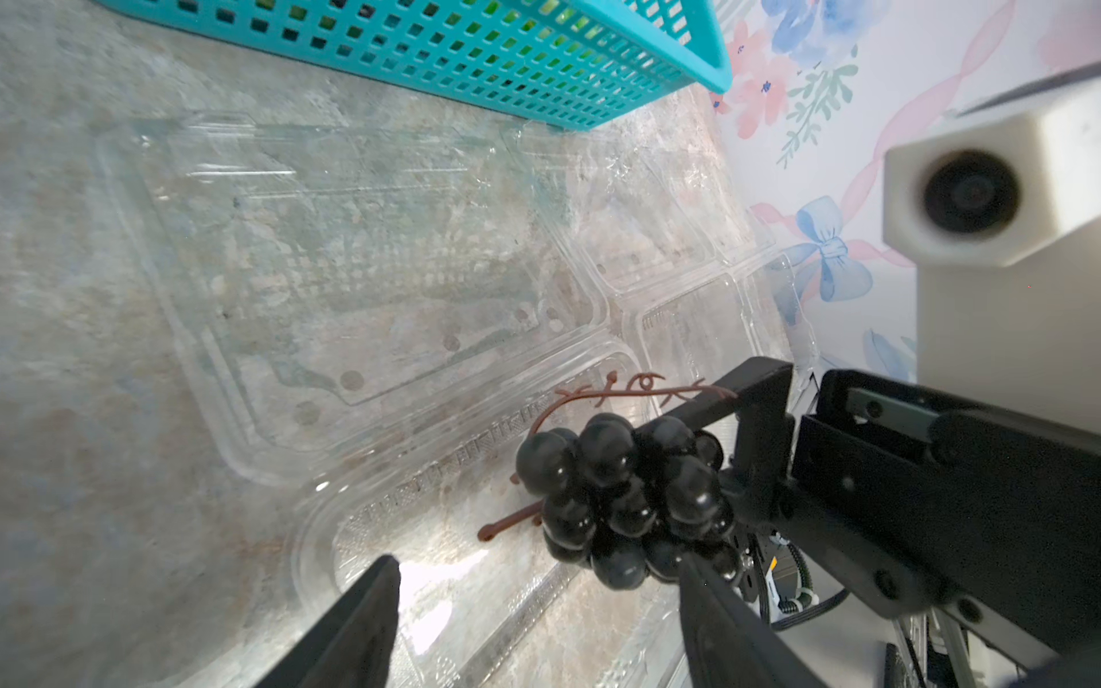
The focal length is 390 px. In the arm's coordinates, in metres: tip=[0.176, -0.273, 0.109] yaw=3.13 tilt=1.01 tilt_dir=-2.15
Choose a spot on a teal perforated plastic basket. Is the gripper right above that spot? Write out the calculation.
Teal perforated plastic basket: pixel (567, 63)
Where the gripper would land: (397, 536)
Error right in the picture: about 0.038 m
Error up in the picture: about 0.219 m
Picture right, in the arm's axes = (cos(yaw), sin(yaw)) = (cos(3.13), sin(3.13)) = (-1.000, 0.012)
Picture up, in the arm's axes = (-sin(yaw), cos(yaw)) = (-0.012, -1.000)
Move = error right * picture right + error up * picture up = 0.038 * (-1.000, 0.012) + 0.219 * (-0.012, -1.000) = (-0.041, -0.219) m
Target = tip + move = (0.176, -0.273) + (-0.041, -0.219) = (0.135, -0.492) m
Distance to move = sqrt((-0.041)^2 + (-0.219)^2) = 0.223 m
Lined up (within 0.02 m)? 0.223 >= 0.02, so no
